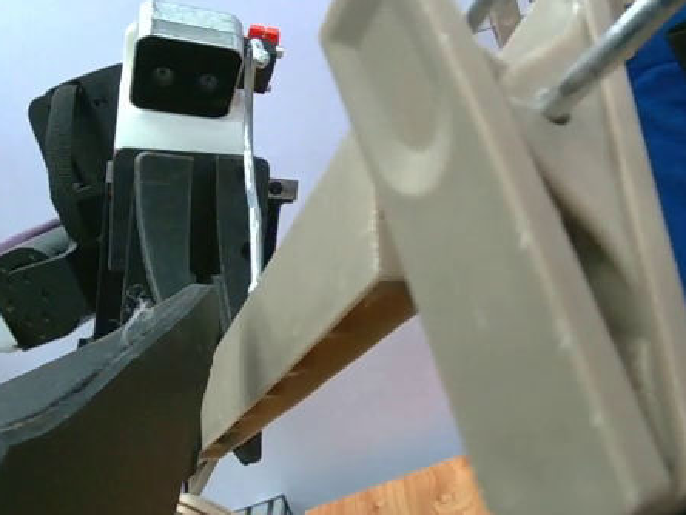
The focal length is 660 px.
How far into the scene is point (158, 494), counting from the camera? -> About 11.3 cm from the camera.
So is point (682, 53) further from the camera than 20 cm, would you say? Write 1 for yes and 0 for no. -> 1
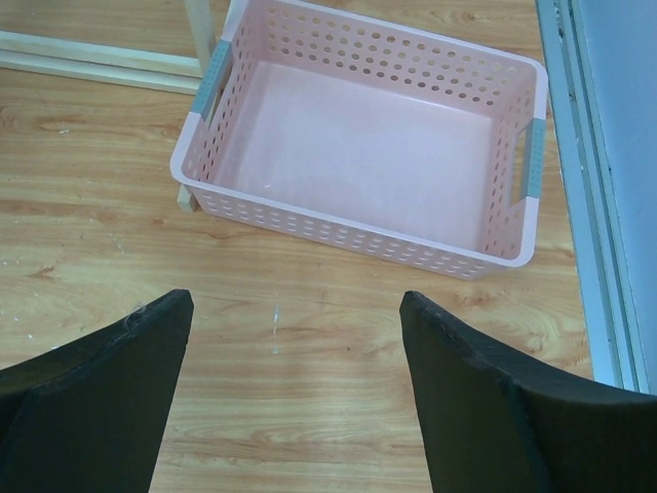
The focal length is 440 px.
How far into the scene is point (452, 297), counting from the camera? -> About 42.0 cm from the camera.
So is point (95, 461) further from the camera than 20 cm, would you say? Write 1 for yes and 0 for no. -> 0
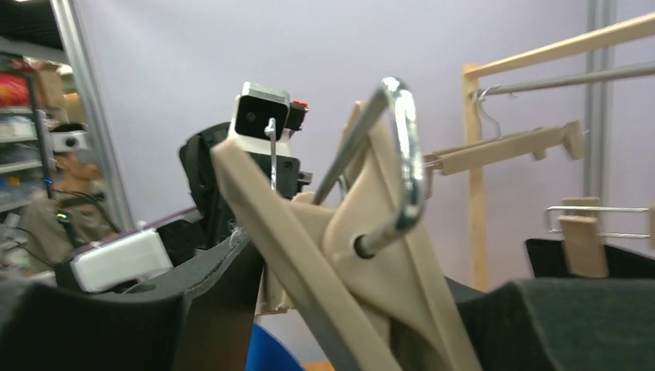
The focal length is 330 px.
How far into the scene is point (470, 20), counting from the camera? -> About 63.8 cm from the camera.
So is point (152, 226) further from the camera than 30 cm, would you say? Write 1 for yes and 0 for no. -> 1
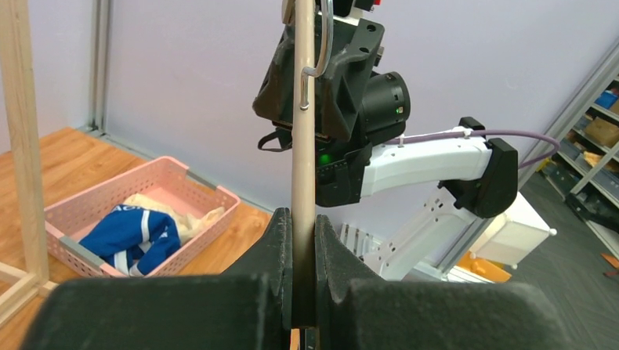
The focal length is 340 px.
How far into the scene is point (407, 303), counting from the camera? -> About 3.3 cm from the camera.
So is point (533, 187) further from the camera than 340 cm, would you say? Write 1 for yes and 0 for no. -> 1
